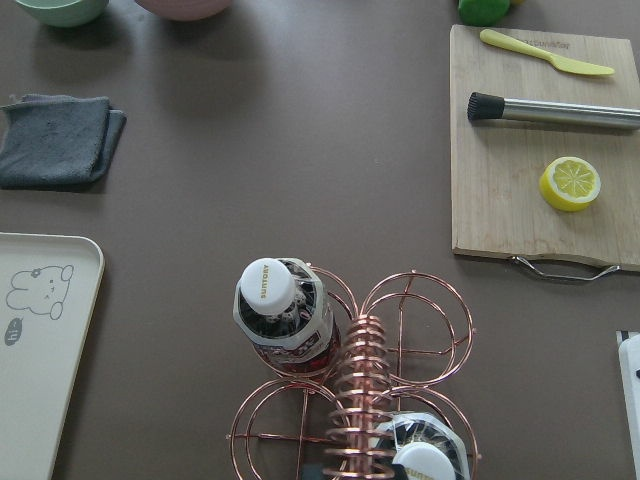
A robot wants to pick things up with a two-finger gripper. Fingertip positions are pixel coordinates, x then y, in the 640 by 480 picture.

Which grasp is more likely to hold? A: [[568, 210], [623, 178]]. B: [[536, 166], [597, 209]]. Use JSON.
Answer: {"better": "B", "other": "finger_hits_object"}

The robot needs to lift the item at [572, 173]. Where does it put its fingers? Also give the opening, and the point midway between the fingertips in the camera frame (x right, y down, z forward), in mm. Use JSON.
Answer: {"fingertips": [[536, 165], [598, 208]], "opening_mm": 82, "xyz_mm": [279, -63, 527]}

